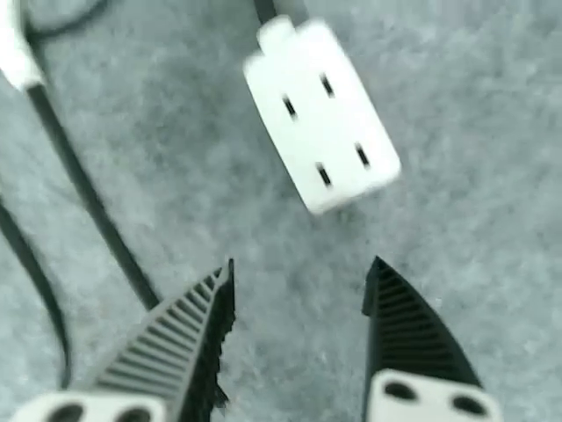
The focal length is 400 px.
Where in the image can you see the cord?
[80,185]

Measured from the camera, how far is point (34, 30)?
11.2cm

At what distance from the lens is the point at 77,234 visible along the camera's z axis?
0.132 metres

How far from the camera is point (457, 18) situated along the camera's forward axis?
0.107m

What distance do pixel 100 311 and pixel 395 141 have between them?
11.2 cm

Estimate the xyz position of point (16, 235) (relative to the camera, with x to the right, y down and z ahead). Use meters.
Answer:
(-0.085, 0.009, 0.133)

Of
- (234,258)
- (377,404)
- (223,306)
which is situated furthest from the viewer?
(234,258)

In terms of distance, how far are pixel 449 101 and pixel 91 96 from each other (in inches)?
4.05

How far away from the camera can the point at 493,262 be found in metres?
0.126

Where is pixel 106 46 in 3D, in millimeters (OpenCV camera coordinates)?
(-46, -45, 112)

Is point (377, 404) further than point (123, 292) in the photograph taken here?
No

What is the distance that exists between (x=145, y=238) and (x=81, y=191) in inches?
0.99

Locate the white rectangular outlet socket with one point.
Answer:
[320,119]

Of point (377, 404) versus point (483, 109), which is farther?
point (483, 109)

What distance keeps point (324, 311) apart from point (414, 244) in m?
0.035

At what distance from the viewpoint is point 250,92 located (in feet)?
0.377

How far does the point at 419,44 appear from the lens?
0.109 metres

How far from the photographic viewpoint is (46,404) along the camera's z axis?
6.7 cm

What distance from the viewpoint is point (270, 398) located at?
138mm
